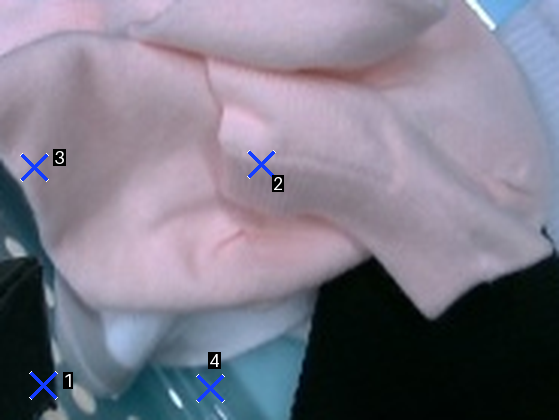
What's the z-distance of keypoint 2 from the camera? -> 15.3 cm
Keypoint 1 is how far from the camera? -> 8.9 cm
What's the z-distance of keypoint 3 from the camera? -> 13.1 cm
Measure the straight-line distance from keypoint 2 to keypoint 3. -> 4.9 cm
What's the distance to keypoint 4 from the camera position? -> 19.5 cm
